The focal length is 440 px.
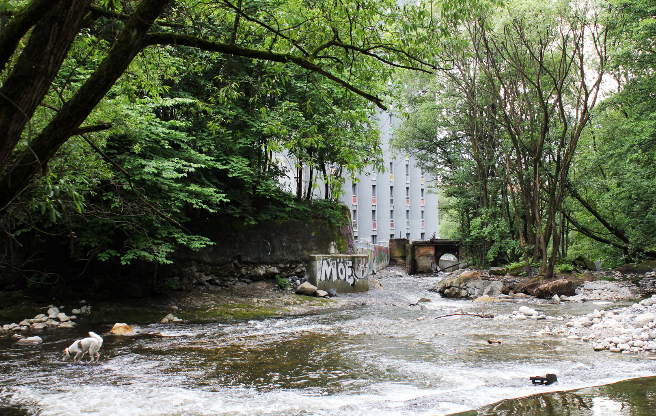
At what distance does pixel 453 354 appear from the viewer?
8.10 m

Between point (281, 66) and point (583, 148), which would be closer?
point (281, 66)

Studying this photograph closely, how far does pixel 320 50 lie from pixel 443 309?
13.0 m

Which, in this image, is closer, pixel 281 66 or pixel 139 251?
pixel 281 66

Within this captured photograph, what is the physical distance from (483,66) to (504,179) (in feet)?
31.7

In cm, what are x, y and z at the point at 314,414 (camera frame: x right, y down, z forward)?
(-15, 241, 512)

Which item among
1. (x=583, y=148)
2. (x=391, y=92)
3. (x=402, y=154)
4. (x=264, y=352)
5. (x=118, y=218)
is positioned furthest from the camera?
(x=402, y=154)

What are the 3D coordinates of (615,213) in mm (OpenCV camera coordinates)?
(16252, 287, 24781)

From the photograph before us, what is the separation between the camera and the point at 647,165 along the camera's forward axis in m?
17.8

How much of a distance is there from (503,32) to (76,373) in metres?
21.1

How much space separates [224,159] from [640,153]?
16.0 meters

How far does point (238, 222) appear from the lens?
1822 centimetres

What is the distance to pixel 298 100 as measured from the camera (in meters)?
18.1

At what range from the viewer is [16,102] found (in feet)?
8.92

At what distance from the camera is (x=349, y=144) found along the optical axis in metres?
5.50

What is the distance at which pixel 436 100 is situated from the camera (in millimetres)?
31391

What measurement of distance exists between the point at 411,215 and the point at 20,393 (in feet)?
173

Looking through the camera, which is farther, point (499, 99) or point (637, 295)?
point (499, 99)

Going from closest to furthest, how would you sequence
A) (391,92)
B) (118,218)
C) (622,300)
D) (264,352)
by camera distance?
(264,352), (118,218), (622,300), (391,92)

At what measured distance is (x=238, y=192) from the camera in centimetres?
1834

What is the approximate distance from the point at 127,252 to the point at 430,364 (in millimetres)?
9660

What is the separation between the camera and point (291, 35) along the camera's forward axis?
5.11 meters

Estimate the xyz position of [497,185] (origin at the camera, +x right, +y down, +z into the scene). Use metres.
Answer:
(11.16, -1.49, 28.91)
